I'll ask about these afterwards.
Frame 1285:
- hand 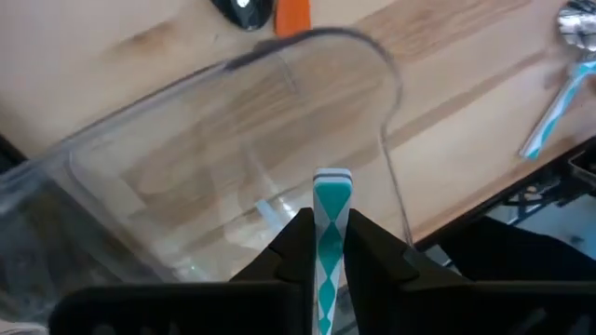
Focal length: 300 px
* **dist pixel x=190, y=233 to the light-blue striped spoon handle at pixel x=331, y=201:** 6.7 inches
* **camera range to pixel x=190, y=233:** 8.8 inches
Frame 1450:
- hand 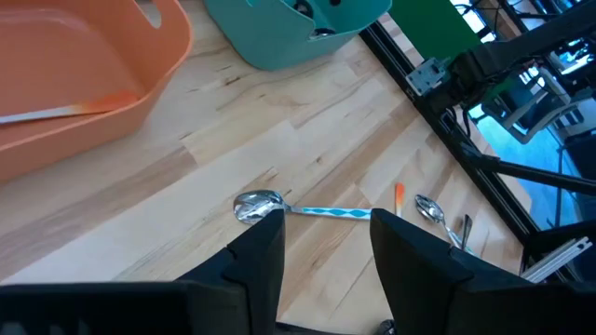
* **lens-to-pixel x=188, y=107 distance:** 13.7 inches
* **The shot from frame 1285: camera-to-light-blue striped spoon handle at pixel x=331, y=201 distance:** 3.3 inches
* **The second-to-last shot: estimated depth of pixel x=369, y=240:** 3.1 inches
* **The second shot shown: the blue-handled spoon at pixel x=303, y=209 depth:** 14.8 inches
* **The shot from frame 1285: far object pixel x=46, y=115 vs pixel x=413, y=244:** pixel x=413, y=244
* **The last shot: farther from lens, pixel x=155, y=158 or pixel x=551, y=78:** pixel x=551, y=78
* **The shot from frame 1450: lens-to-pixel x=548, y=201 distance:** 121.8 inches
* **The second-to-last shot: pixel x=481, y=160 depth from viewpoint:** 11.7 inches
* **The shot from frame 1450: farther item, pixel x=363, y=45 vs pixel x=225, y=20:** pixel x=363, y=45
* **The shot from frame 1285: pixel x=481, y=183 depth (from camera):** 12.4 inches
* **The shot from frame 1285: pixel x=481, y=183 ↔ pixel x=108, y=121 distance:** 13.2 inches
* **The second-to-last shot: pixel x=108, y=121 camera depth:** 6.7 inches
